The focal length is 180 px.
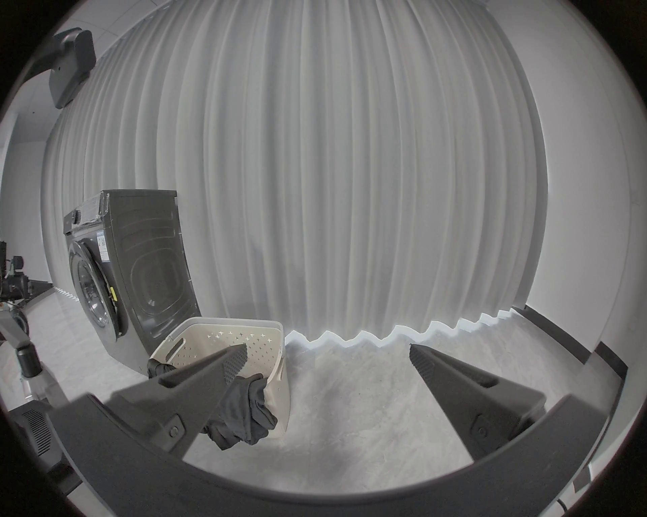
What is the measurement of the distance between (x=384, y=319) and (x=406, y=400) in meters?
0.404

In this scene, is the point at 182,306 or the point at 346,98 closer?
the point at 346,98

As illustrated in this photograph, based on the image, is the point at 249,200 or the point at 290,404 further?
the point at 249,200

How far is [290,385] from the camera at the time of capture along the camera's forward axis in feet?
2.125

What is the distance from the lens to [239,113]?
615 mm

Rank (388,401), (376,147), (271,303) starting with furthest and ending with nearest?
(271,303) > (376,147) > (388,401)

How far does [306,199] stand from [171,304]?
0.790m

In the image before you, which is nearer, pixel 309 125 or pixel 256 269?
pixel 309 125

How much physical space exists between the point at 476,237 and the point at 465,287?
11.05 inches

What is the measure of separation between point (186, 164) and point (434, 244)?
1263 millimetres

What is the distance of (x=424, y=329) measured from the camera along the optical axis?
889mm

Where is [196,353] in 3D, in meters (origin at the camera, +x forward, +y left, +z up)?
(0.516, 0.479, -0.359)

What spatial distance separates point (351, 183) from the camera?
0.683m

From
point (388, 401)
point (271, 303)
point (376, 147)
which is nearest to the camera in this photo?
point (388, 401)

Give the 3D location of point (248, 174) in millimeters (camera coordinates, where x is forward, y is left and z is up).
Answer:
(689, 332, 368)

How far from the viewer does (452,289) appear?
33.31 inches

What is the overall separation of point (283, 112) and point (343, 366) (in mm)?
1187

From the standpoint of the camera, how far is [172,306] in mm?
649

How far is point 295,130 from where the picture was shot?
0.636 meters

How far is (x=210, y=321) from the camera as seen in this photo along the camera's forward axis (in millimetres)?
543

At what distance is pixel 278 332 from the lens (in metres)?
0.543

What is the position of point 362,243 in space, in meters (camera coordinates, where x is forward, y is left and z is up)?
(0.757, -0.167, 0.064)

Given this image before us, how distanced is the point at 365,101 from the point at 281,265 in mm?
828
